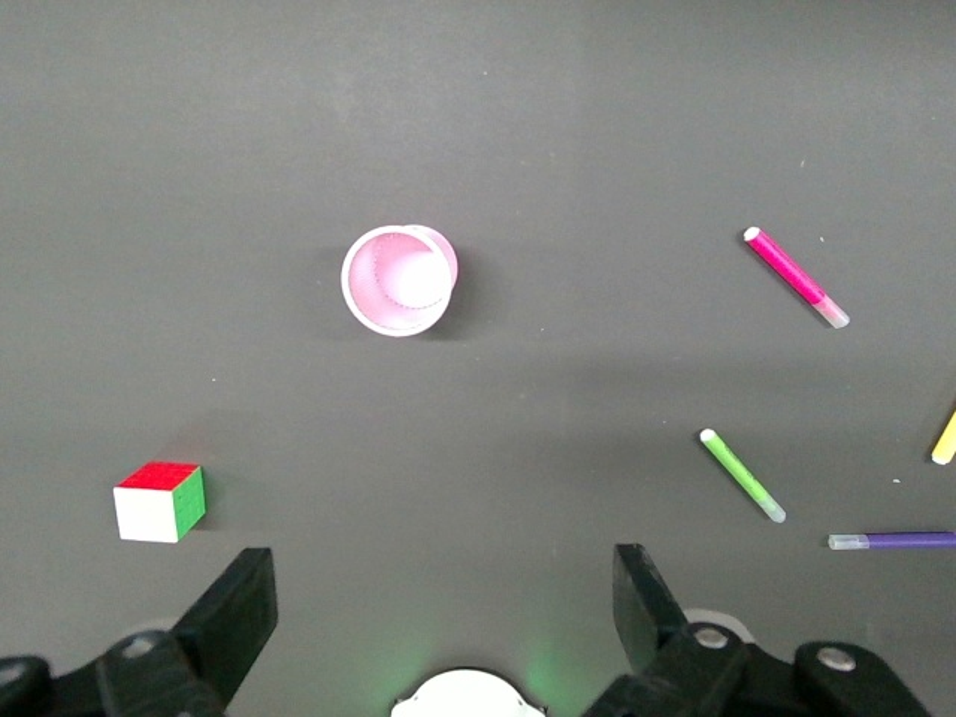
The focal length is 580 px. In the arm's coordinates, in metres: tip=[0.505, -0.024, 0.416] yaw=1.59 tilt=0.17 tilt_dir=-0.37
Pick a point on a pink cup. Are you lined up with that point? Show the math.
Pink cup: at (399, 269)
Spot straight below the gripper: (498, 326)
Error right in the picture ≈ -0.093 m
Error up in the picture ≈ 0.058 m
Picture right, in the arm's axes = (cos(yaw), sin(yaw)) = (cos(1.59), sin(1.59)) = (-0.019, 1.000)
Picture up, in the arm's axes = (-sin(yaw), cos(yaw)) = (-1.000, -0.019)
Move = error right × picture right + error up × picture up = -0.093 × (-0.019, 1.000) + 0.058 × (-1.000, -0.019) = (-0.056, -0.094) m
New position = tip + move = (0.505, -0.024) + (-0.056, -0.094) = (0.449, -0.118) m
Length of the move = √((-0.056)² + (-0.094)²) = 0.109 m
Lined up (within 0.02 m)? 0.109 ≥ 0.02, so no
